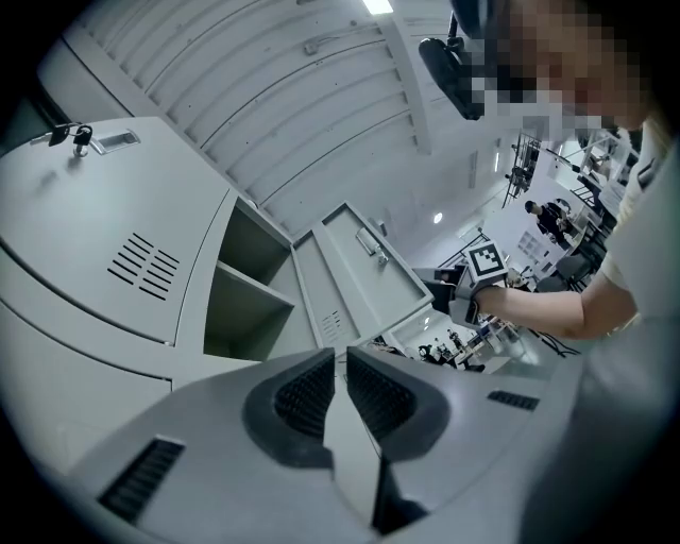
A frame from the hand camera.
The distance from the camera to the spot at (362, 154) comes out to 1.38 m.
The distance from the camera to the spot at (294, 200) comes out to 1.50 m.
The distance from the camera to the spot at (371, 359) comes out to 0.09 m.
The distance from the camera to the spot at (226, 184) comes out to 0.35 m.
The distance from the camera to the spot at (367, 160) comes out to 1.45 m.
